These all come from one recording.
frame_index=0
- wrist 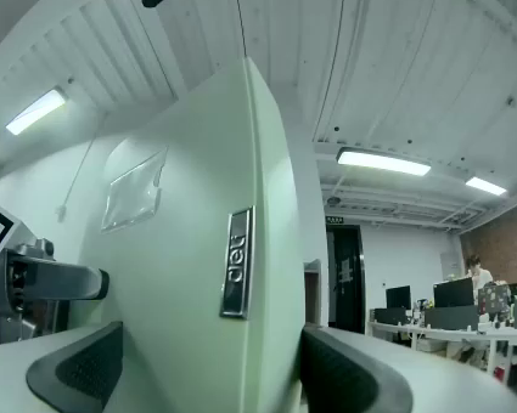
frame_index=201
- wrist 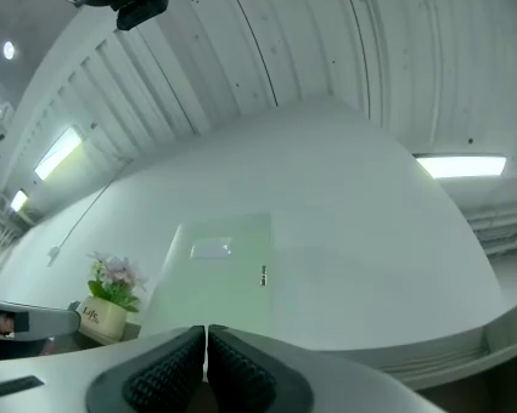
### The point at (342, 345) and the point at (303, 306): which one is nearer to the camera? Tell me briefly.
The nearer one is the point at (342, 345).

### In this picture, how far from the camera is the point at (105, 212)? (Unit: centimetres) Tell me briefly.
It's about 93 cm away.

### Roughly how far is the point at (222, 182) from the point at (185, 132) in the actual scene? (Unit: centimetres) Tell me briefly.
Close to 111 cm.

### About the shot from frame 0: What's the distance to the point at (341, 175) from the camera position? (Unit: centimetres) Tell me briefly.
Somewhere near 298 cm.

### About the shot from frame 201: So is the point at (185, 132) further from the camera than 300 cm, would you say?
No

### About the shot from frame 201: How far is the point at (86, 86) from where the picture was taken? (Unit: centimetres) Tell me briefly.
Roughly 115 cm from the viewpoint.

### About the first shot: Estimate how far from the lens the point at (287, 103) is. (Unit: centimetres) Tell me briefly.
Depth: 153 cm.

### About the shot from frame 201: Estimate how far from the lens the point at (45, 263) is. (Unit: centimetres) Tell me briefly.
71 cm from the camera.

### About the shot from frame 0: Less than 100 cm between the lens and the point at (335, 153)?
No

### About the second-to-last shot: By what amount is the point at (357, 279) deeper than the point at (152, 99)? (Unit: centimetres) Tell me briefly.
The point at (357, 279) is 215 cm farther back.

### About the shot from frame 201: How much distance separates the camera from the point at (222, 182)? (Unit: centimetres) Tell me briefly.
It's roughly 77 cm from the lens.

